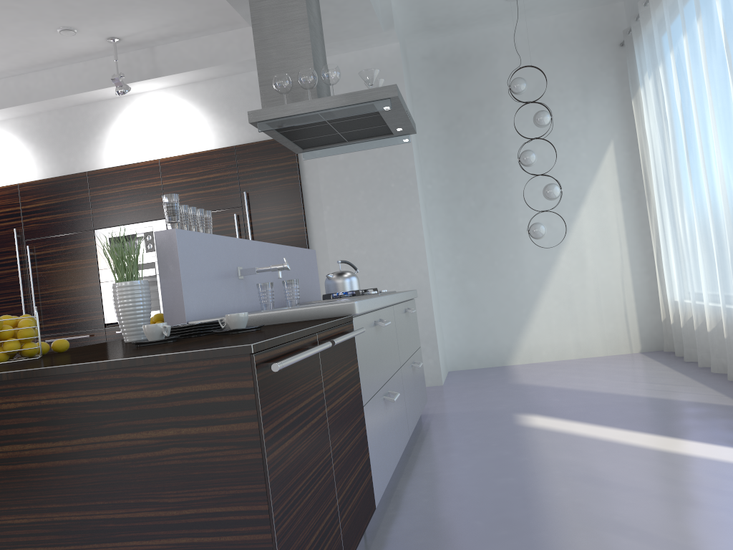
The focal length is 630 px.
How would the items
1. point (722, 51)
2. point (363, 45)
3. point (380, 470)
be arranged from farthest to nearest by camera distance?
point (363, 45) → point (722, 51) → point (380, 470)

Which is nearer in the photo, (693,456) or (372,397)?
(372,397)

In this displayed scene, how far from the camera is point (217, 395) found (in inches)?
57.3

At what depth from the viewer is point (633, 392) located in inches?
176

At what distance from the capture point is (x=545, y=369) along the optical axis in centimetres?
603

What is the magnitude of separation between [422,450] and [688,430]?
1426mm

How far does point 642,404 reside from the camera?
409 centimetres

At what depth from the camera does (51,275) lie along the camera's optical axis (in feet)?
21.4

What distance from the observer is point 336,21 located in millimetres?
5276

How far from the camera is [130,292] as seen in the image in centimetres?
256

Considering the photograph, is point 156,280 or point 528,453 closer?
point 528,453

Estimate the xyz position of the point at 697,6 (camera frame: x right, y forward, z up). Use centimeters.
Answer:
(217, 415, 176)

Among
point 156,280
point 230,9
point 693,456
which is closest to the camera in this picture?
point 693,456

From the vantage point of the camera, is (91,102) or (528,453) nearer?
(528,453)

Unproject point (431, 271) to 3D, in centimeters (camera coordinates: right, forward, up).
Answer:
(64, 623, 4)

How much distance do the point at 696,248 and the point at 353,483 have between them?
154 inches

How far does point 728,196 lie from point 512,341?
2.86 m

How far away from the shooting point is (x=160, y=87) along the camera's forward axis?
20.6ft

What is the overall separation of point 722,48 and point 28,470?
438 cm

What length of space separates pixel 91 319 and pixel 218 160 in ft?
6.84

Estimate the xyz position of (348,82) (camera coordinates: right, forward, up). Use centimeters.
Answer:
(-17, 599, 182)

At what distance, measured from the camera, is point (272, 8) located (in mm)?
4077

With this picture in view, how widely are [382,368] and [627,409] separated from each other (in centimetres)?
189
